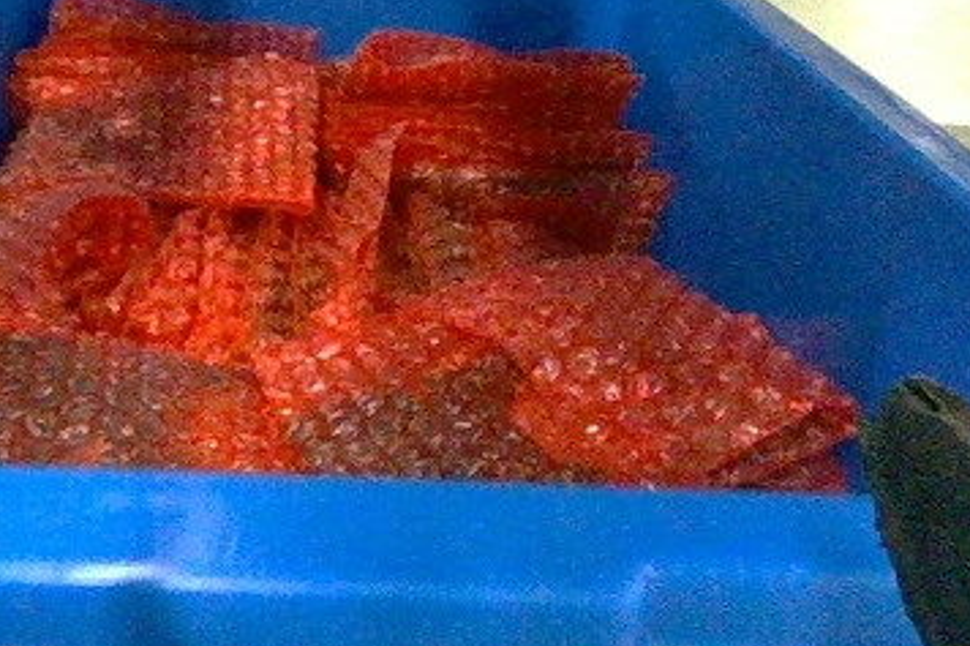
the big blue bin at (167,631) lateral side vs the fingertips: Left
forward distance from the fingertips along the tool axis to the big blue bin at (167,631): 2 centimetres
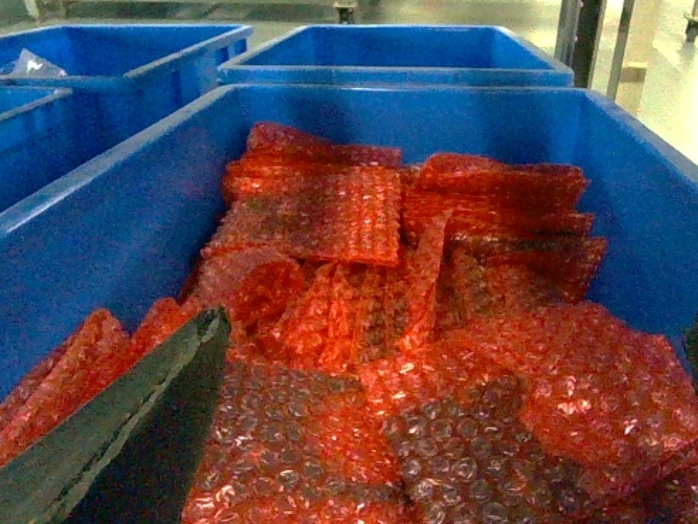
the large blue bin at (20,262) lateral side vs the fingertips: Left
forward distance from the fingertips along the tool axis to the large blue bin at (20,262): 12 centimetres
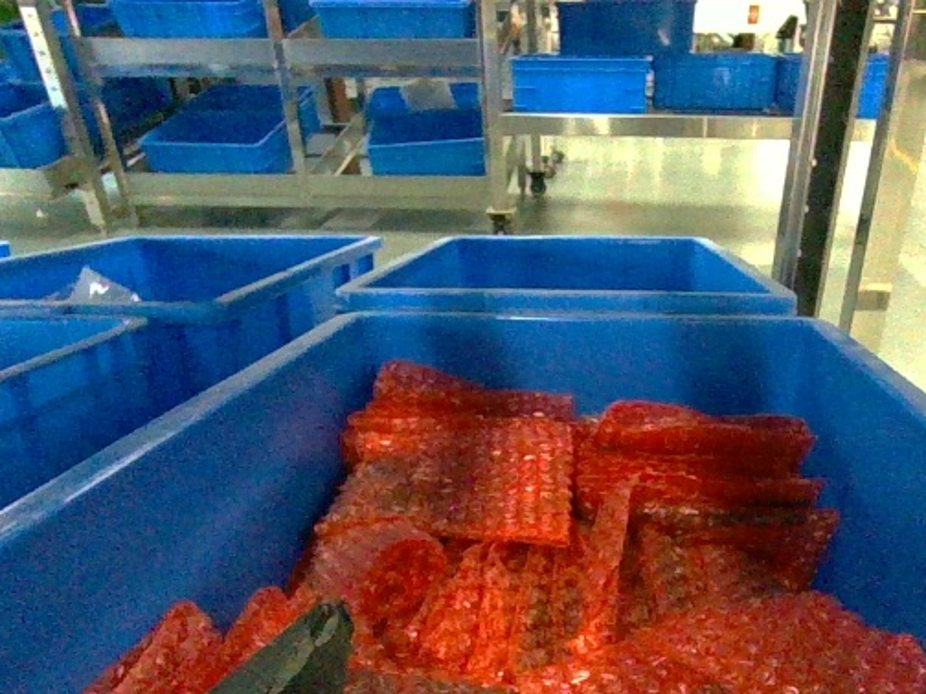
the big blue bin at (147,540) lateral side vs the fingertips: Left
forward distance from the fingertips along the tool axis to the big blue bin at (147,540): 15 centimetres
